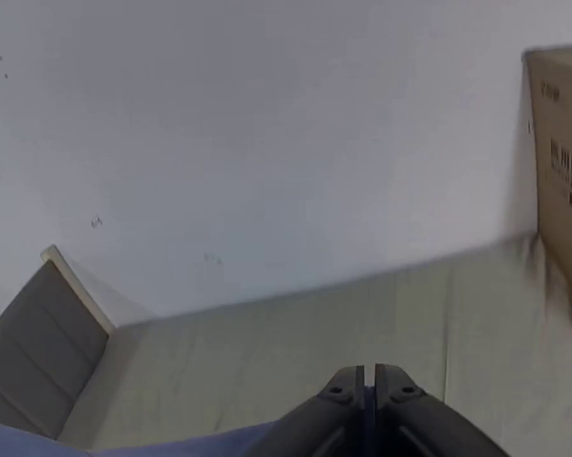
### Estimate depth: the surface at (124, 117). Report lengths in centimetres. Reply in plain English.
Roughly 86.8 centimetres.

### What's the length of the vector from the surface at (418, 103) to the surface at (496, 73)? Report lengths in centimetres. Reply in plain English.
The distance is about 19.6 centimetres.

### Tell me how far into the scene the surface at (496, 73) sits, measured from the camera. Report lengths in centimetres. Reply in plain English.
I'd estimate 65.7 centimetres.

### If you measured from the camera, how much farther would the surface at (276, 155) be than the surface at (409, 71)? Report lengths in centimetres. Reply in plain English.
About 15.8 centimetres.

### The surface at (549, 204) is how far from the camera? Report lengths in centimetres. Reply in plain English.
70.9 centimetres.

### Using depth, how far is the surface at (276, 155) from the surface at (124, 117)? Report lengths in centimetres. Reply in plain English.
41.6 centimetres

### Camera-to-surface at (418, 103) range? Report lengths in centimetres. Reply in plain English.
About 73.4 centimetres.

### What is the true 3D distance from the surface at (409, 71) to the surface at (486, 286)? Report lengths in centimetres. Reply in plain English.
They're about 53.4 centimetres apart.

